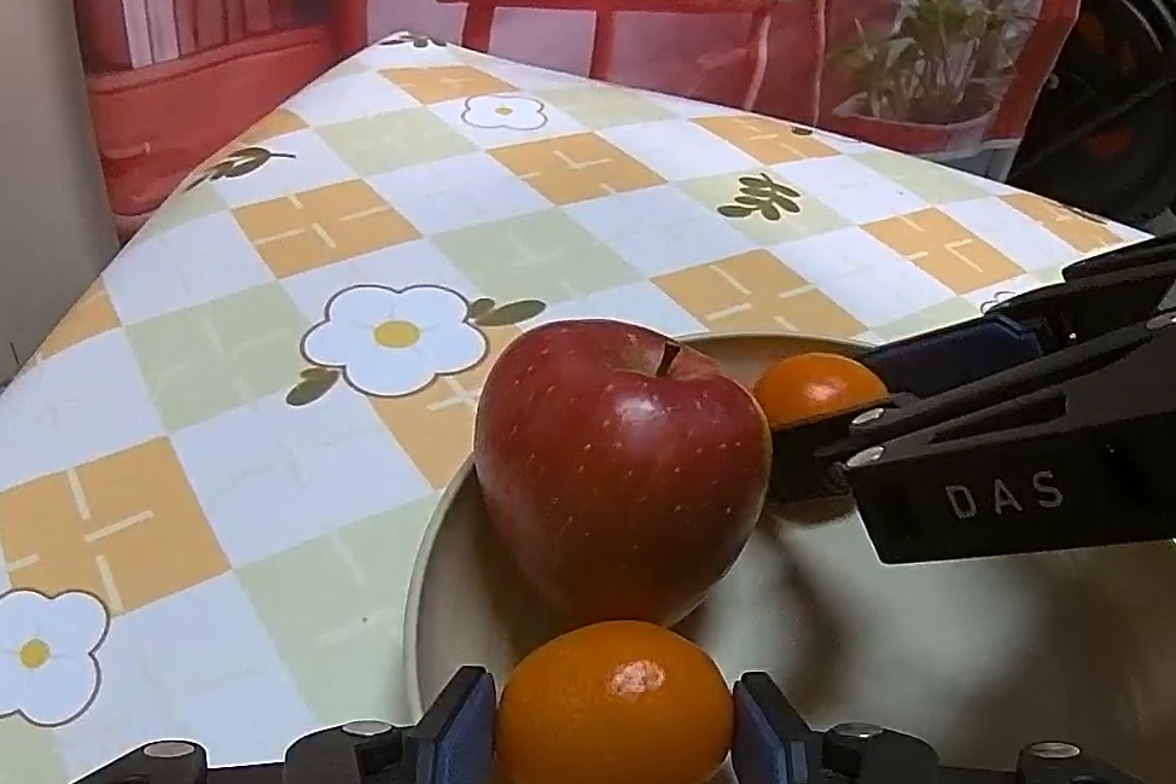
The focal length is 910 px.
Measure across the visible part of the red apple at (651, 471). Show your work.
Physical size ≈ 5.6 cm
Edges: (477, 471), (768, 471)
Size in pixels = 768 − 477 = 291 px
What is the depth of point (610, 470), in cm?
15.8
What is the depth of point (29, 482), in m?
0.213
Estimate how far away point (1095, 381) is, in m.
0.125
